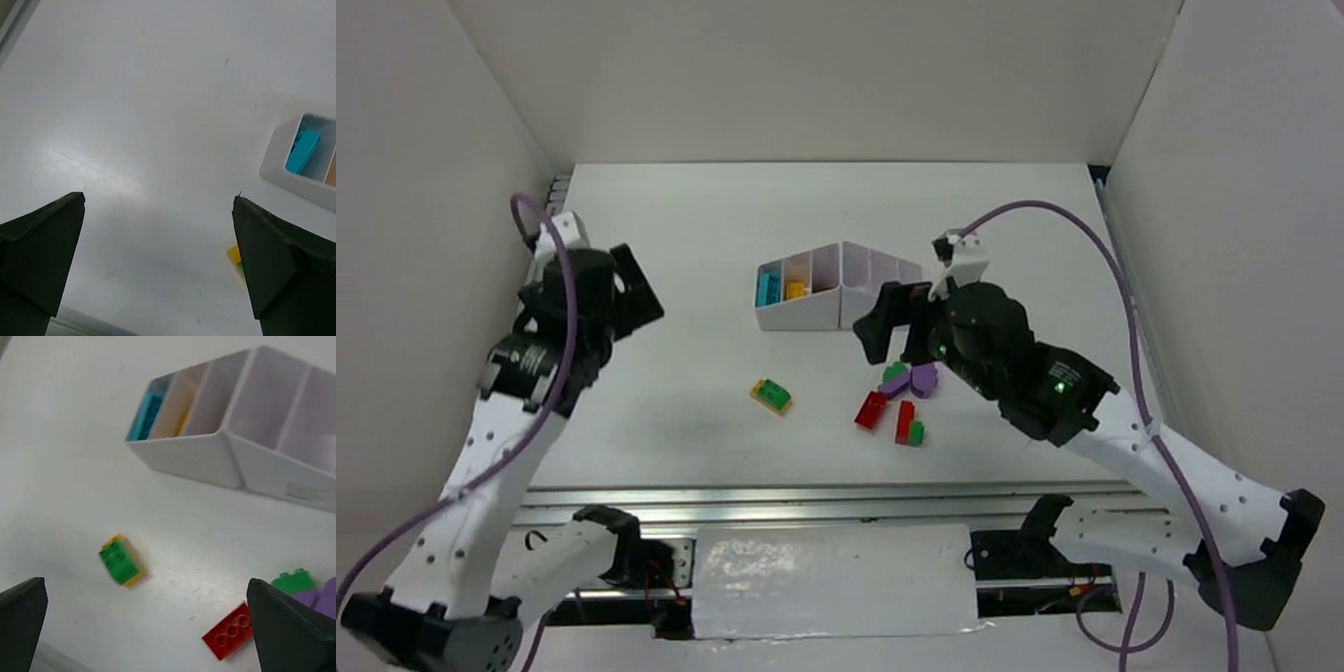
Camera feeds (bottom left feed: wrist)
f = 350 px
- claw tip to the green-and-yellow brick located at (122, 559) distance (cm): 28.2
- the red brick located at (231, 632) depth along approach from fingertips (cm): 8.9
